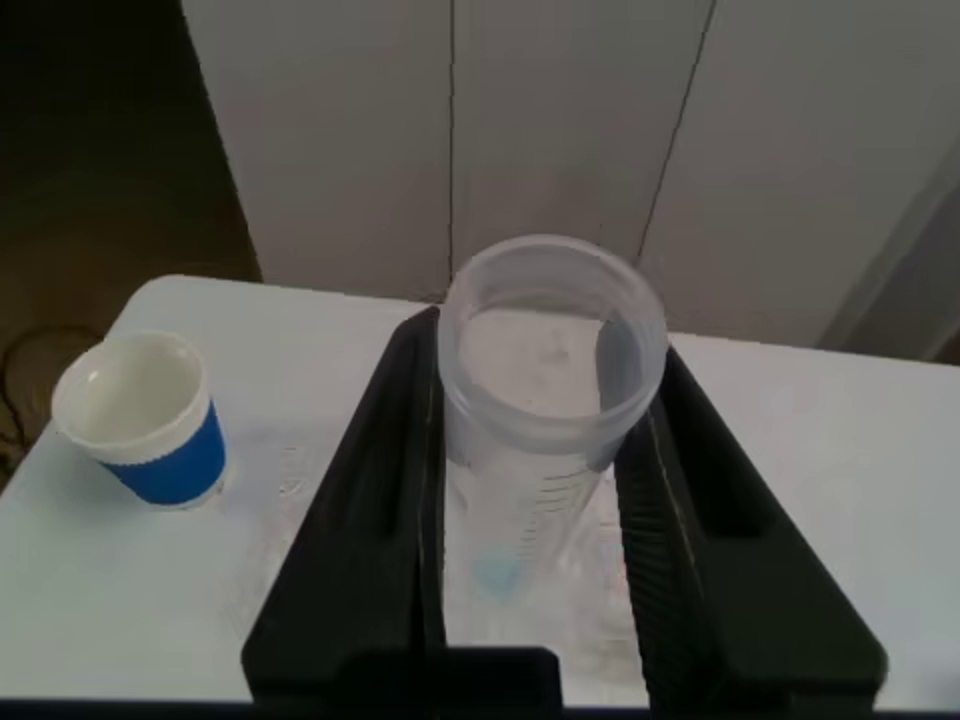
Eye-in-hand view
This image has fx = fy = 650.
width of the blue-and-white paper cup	73 millimetres
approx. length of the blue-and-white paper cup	103 millimetres
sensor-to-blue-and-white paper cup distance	340 millimetres
